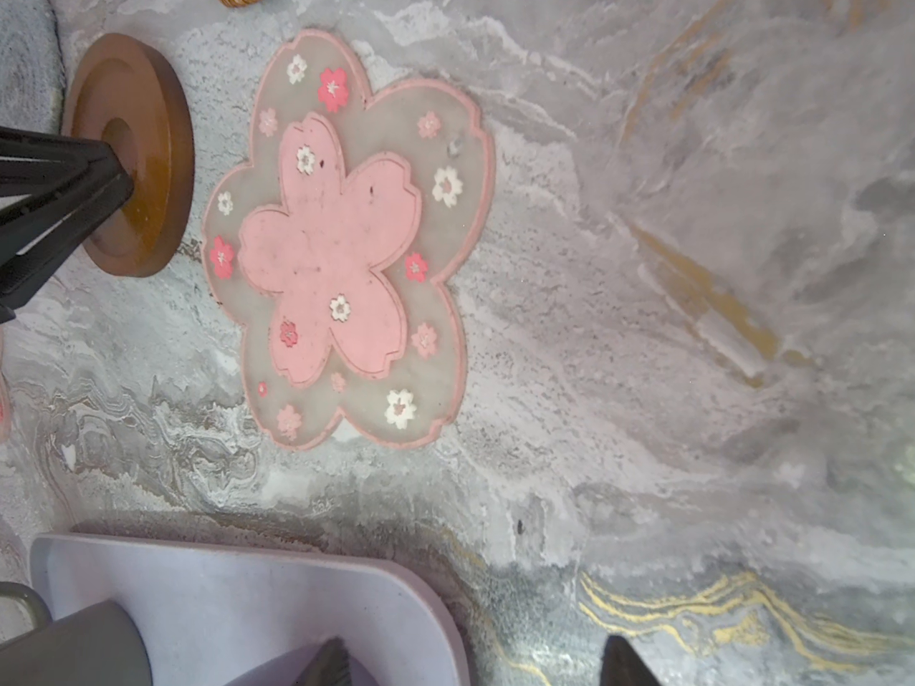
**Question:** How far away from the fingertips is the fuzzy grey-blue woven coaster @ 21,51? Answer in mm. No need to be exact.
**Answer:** 418

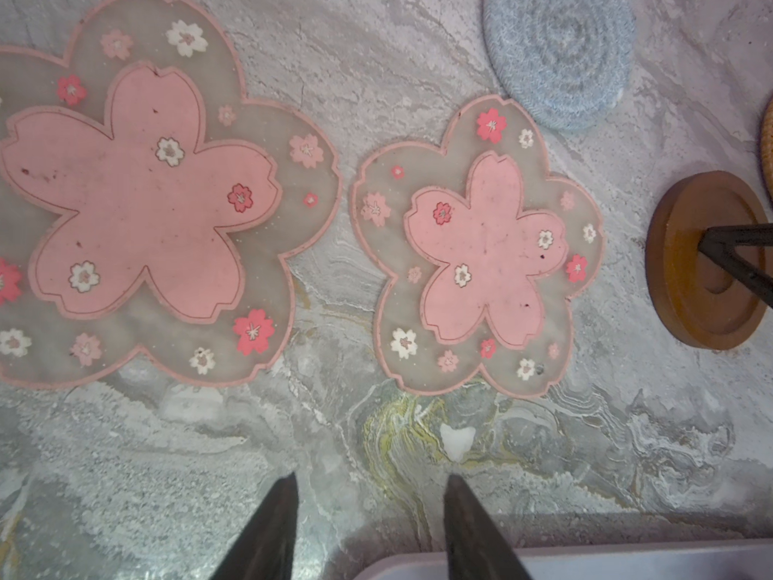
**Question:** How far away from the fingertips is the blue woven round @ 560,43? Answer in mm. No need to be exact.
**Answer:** 237

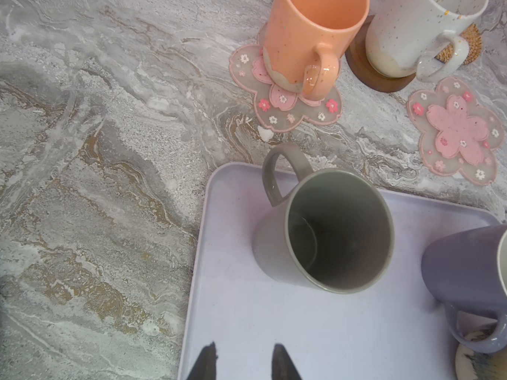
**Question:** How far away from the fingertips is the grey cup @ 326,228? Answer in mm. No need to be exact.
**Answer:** 186

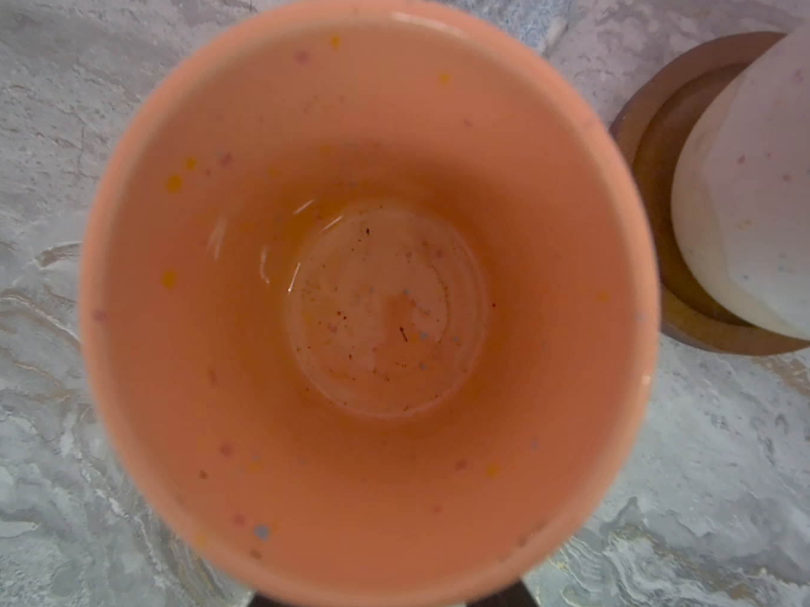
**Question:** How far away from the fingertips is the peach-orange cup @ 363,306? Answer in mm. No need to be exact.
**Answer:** 75

